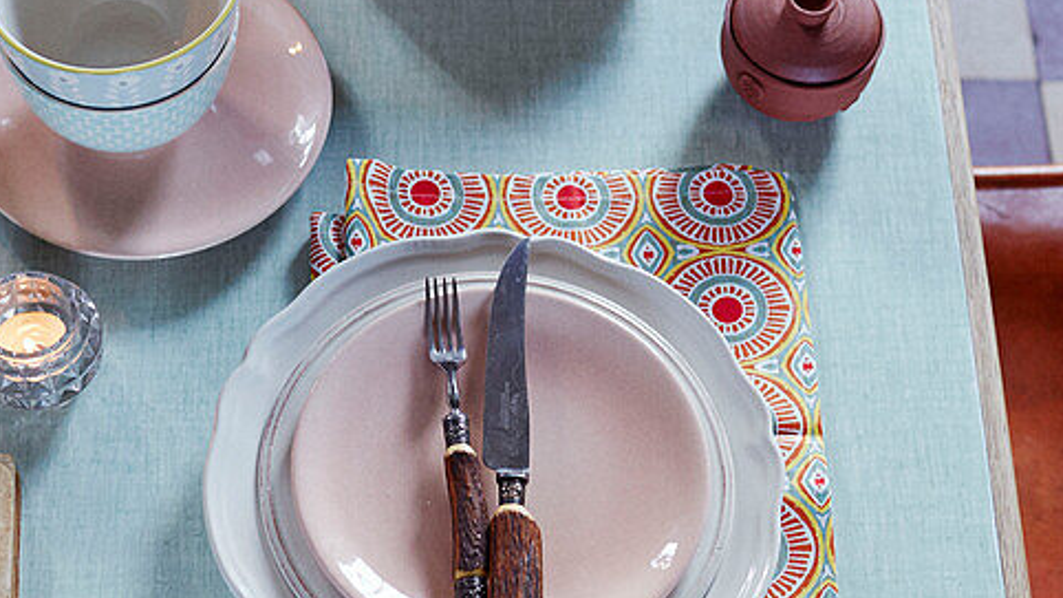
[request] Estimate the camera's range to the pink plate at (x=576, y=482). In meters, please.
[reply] 1.22
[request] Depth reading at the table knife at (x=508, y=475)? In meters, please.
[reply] 1.19
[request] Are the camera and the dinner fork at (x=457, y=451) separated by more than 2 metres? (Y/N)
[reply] N
